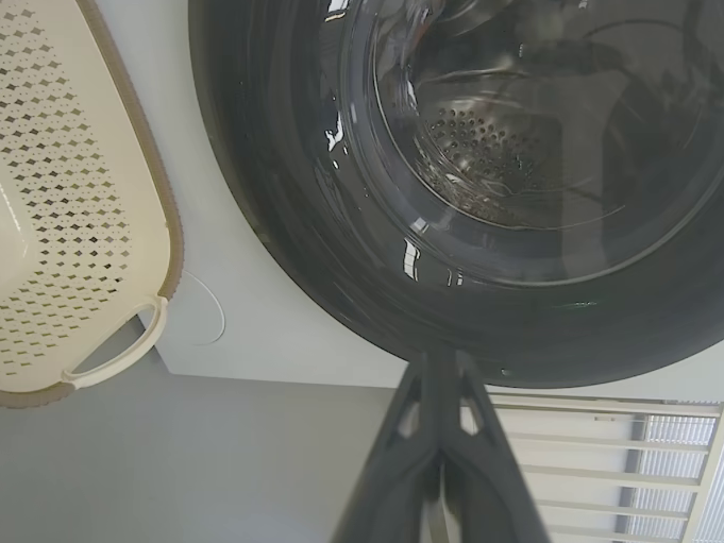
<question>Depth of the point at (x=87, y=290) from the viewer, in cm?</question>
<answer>47.2cm</answer>
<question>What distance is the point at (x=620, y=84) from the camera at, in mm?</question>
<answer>340mm</answer>
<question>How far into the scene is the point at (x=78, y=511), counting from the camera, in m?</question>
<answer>0.539m</answer>
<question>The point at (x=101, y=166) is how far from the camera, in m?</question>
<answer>0.459m</answer>
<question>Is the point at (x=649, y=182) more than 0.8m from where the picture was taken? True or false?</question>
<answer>false</answer>
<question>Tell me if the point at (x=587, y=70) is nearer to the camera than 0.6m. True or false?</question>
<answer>true</answer>
